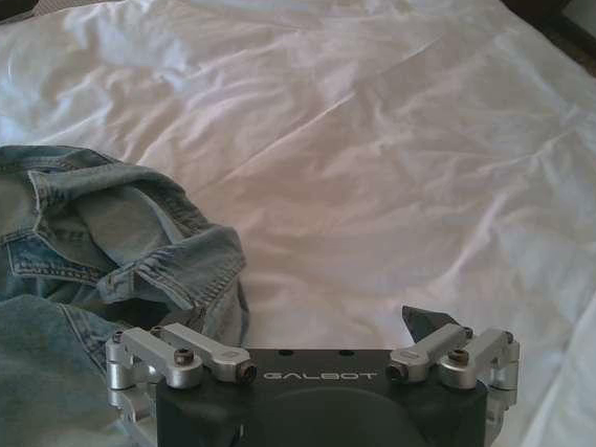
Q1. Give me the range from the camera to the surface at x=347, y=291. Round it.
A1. 0.64 m

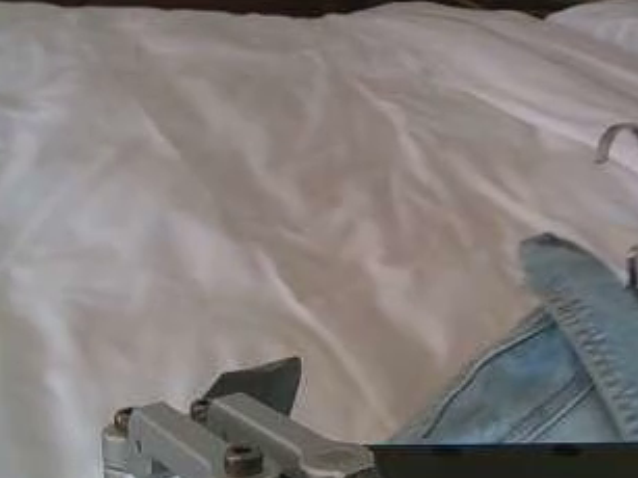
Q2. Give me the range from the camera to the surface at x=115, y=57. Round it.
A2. 1.26 m

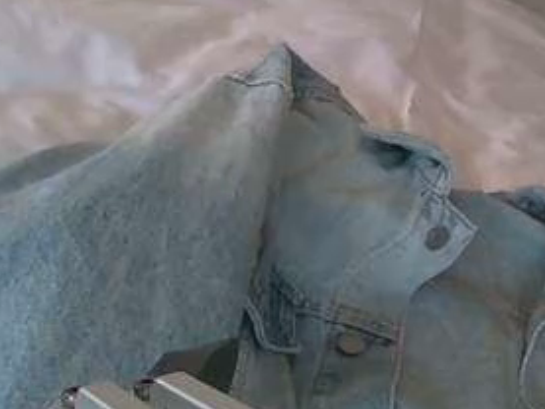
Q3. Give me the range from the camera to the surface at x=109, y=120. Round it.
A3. 0.61 m

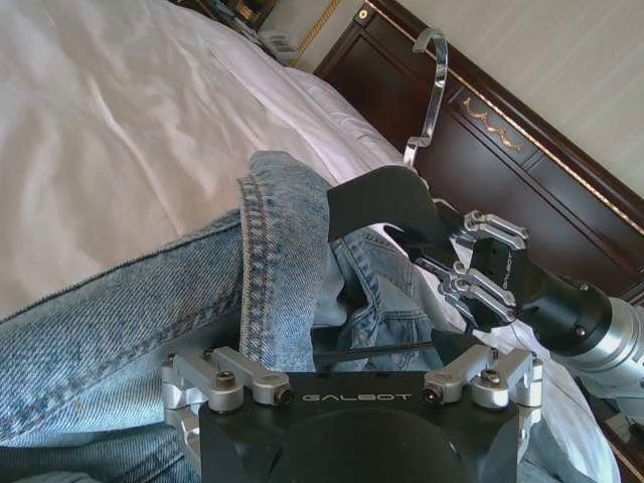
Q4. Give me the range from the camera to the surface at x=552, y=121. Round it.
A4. 1.71 m

